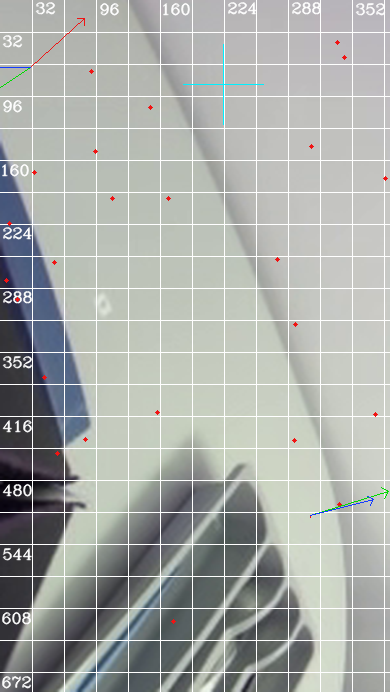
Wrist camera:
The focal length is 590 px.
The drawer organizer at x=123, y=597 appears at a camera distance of 0.457 meters.
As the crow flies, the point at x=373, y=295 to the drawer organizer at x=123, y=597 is 0.463 meters.
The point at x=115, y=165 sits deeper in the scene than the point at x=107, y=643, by 0.170 meters.
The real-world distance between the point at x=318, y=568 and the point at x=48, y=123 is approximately 0.669 meters.
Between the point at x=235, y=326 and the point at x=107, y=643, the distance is 0.403 meters.
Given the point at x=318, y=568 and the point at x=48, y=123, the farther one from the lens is the point at x=318, y=568.
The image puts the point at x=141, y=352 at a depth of 0.560 meters.
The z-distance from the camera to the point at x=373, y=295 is 0.704 meters.
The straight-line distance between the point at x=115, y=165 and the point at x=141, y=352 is 0.191 meters.
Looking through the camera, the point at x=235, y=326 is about 0.698 meters away.
